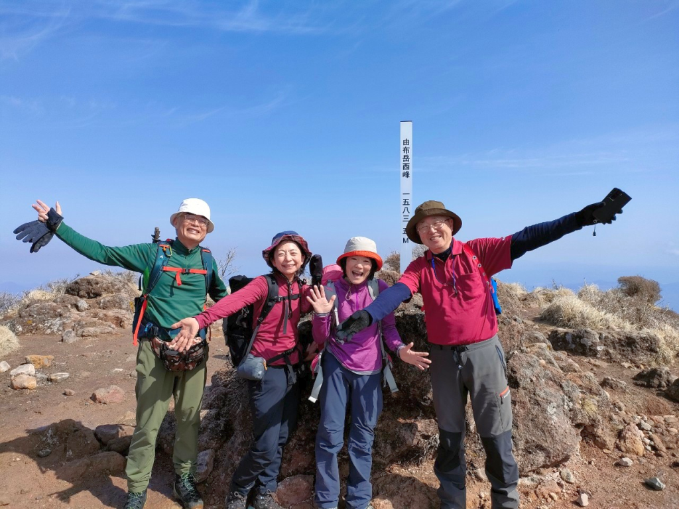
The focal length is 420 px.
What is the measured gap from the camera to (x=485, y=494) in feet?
13.7

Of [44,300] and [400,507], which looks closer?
[400,507]

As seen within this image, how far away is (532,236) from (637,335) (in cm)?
650

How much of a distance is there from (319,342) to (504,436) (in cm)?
180

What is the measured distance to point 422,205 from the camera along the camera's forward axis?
3.88m

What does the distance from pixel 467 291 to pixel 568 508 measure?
2495 millimetres

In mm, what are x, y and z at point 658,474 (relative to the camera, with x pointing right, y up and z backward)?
(3406, -2352, -4453)

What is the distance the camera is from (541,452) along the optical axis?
4328mm

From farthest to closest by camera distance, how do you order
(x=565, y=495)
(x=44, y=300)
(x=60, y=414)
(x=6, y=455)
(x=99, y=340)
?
(x=44, y=300)
(x=99, y=340)
(x=60, y=414)
(x=6, y=455)
(x=565, y=495)

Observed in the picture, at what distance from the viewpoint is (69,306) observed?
1172 cm

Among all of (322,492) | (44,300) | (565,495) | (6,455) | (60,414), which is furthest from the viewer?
(44,300)

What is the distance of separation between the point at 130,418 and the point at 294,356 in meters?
3.81

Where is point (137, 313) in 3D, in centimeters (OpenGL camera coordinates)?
(-196, -57, -405)

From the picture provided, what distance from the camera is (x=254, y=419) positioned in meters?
3.87

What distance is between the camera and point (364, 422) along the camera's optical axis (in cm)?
372

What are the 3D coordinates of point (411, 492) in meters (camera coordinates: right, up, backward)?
(0.72, -2.39, -4.20)

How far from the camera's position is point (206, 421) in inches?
206

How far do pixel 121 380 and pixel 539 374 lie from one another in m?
7.27

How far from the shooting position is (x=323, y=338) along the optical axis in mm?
3871

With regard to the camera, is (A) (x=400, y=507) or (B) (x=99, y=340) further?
(B) (x=99, y=340)

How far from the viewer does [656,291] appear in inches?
706

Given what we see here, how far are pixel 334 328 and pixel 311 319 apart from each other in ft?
1.84

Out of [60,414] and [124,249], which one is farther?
[60,414]
